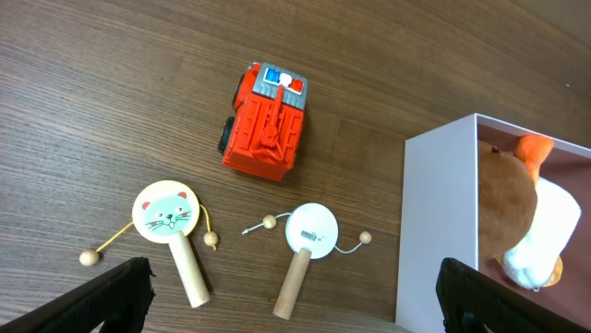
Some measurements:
Need to know if the spot at (59, 28) is further from the camera than the spot at (522, 78). Write 1 for yes and 0 for no. 0
Please determine whether the spot at (530, 280) is closer to the camera than the spot at (30, 114). Write 1 for yes and 0 for no. 0
Depth ordering question: the spot at (163, 219) in front of the spot at (349, 199) relative to the camera? Write 1 for yes and 0 for no. 1
Where along the depth axis is the spot at (88, 152), counting from the camera? In cm, please. Tell me briefly. I'd estimate 23.6 cm.
How far off is the spot at (59, 28) from the spot at (30, 114)? In cm, please. Tell me briefly. Close to 7.7 cm.
